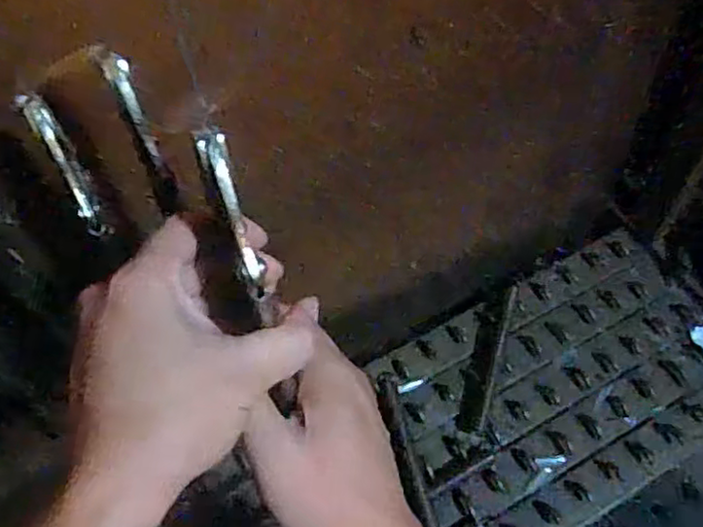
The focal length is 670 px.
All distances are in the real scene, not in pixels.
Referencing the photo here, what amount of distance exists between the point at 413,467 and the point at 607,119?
1.680ft

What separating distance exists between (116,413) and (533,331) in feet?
2.185

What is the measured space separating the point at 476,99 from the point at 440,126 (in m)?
0.060

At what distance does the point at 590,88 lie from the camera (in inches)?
33.99

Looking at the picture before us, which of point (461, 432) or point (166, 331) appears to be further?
point (461, 432)

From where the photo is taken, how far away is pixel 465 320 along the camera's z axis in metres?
0.862

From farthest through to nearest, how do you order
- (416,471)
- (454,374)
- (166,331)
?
(454,374), (416,471), (166,331)

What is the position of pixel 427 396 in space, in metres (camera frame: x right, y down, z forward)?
(0.093, 0.162, 0.814)

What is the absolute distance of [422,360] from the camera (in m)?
0.843

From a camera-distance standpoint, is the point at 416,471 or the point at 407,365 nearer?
the point at 416,471

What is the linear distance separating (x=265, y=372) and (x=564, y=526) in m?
0.567

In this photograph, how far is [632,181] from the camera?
88.7 cm

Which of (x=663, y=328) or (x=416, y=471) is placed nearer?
(x=416, y=471)

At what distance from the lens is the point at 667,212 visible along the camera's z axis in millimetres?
877

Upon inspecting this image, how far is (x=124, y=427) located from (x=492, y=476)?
570mm

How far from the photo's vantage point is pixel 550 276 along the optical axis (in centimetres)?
89.0

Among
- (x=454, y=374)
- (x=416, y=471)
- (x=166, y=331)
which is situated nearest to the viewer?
(x=166, y=331)

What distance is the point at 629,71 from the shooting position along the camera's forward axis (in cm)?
84.4

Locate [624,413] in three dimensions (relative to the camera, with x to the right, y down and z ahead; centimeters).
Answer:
(32.8, 18.0, 79.5)

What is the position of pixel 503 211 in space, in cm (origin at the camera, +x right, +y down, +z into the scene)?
(20.5, -7.0, 89.4)

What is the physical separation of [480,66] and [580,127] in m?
0.159

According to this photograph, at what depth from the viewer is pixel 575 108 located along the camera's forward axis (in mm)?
875

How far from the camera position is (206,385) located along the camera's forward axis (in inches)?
11.36
